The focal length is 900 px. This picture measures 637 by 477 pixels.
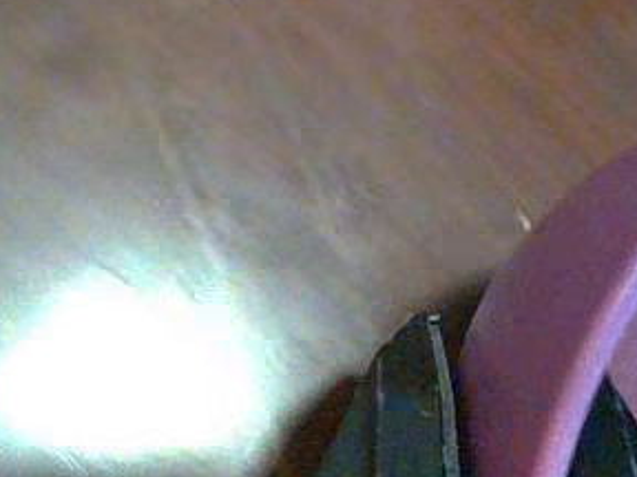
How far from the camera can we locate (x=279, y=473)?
0.142 m

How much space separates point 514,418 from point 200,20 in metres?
0.108

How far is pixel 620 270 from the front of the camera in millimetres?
68

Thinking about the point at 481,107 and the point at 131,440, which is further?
the point at 481,107

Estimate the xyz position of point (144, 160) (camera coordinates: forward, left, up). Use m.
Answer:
(0.150, 0.029, 0.013)

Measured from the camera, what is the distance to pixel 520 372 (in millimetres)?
75

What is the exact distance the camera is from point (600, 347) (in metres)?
0.067

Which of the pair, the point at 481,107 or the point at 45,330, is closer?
the point at 45,330

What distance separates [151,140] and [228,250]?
0.023m

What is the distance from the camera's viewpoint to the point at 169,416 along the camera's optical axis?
5.52 inches

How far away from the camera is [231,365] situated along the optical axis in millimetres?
145

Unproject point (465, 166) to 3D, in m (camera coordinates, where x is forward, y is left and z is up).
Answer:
(0.165, -0.027, 0.013)

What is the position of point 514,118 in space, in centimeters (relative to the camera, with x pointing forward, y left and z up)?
(17.1, -3.8, 2.3)

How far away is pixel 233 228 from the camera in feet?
0.496

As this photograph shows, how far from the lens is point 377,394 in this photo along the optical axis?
0.084 meters

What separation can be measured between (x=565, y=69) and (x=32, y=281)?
4.28 inches

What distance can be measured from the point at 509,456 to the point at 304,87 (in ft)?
0.334

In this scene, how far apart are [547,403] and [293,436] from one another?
81mm

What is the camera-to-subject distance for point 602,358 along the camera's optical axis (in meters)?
0.068
